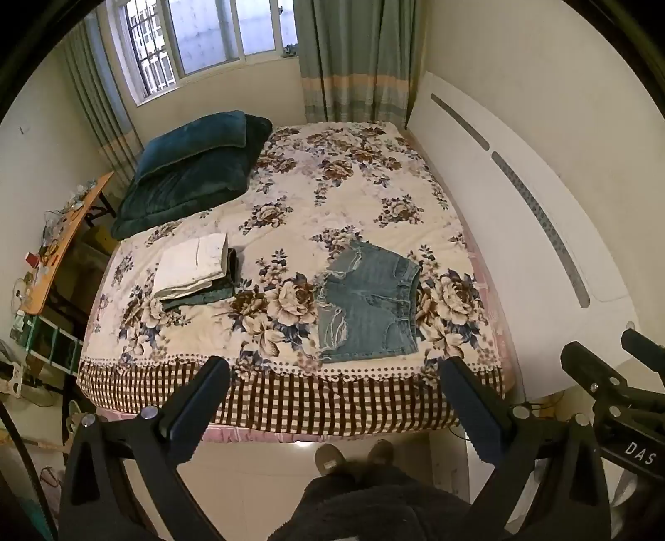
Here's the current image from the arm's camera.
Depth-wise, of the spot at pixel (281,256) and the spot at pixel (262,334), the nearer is the spot at pixel (262,334).
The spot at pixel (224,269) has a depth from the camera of 79cm.
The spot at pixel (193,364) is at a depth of 72cm.
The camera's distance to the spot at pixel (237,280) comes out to 90cm.
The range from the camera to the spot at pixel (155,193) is 105cm.
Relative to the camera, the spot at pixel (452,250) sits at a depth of 95cm.
